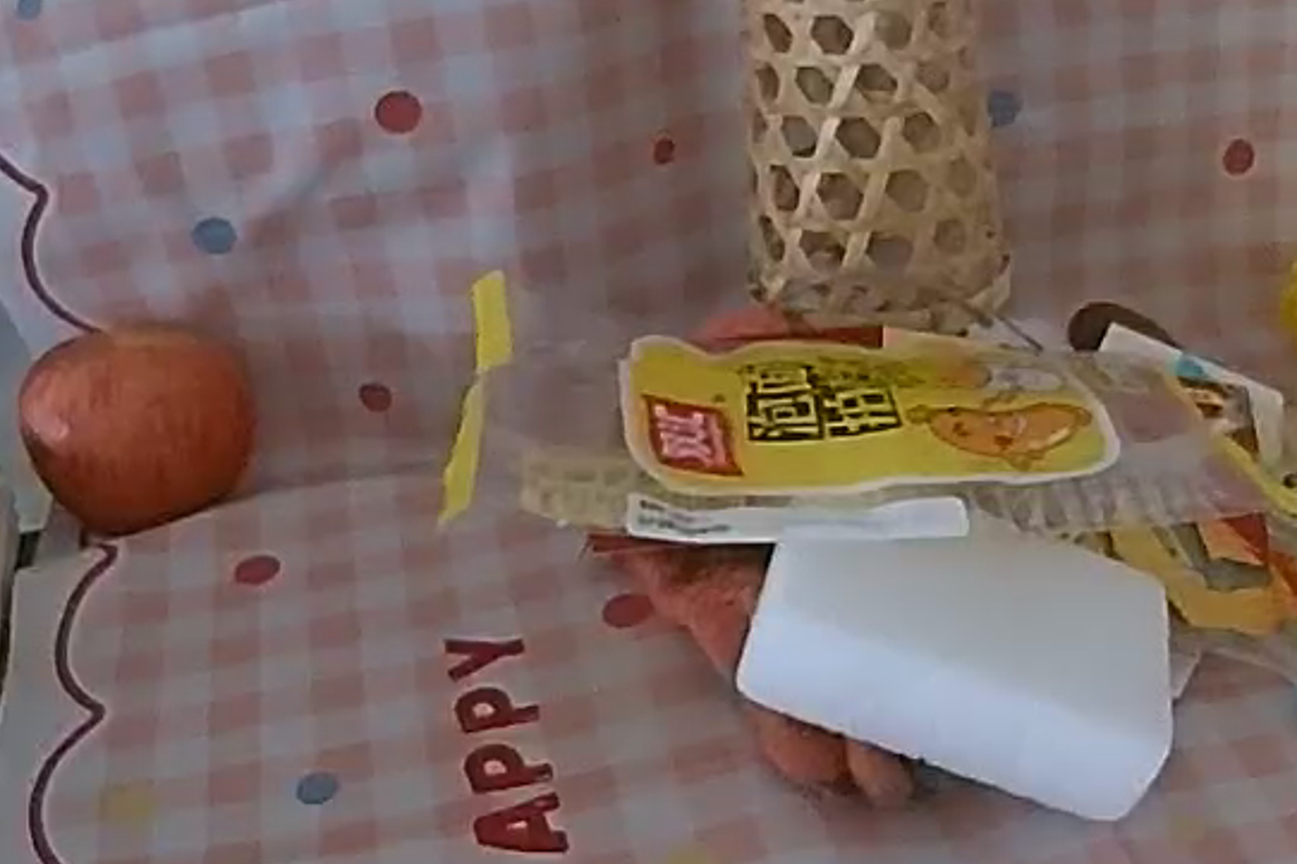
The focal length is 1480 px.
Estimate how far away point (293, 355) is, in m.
0.521
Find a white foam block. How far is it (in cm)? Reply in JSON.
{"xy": [999, 656], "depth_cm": 32.4}
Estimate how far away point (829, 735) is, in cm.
34.6
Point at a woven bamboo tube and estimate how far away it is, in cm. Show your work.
Location: (879, 214)
Edge pixels: (747, 114), (984, 107)
Size in the image = sqrt((984 - 747)^2 + (114 - 107)^2) = 237 px
Physical size: about 7.3 cm
Depth = focal length * physical size / size in the image = 1480 * 7.3 / 237 = 45.6 cm
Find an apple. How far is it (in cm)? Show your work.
Location: (135, 420)
Edge pixels: (31, 459), (249, 386)
Size in the image = sqrt((249 - 31)^2 + (459 - 386)^2) = 230 px
Physical size: about 7.8 cm
Depth = focal length * physical size / size in the image = 1480 * 7.8 / 230 = 50.2 cm
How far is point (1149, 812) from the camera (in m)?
0.345
